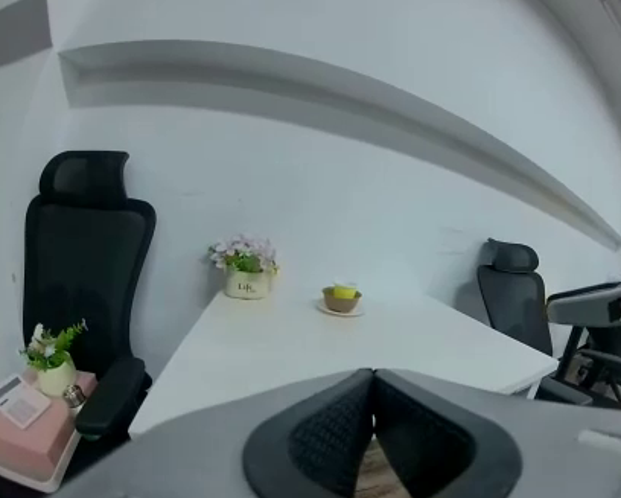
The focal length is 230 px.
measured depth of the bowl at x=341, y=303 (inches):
24.1
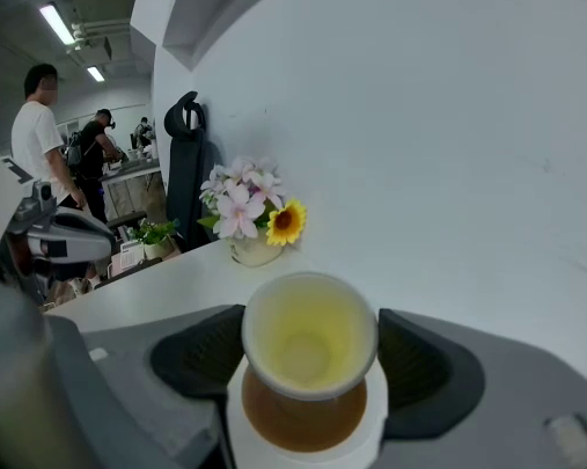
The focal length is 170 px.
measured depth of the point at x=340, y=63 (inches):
6.5
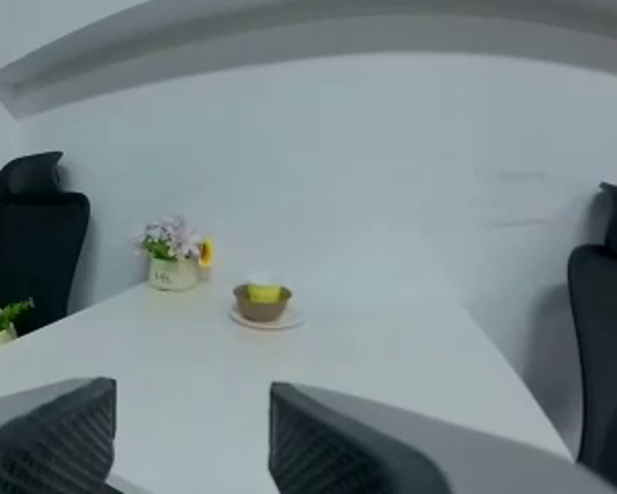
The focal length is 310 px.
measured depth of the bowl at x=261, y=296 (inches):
22.8
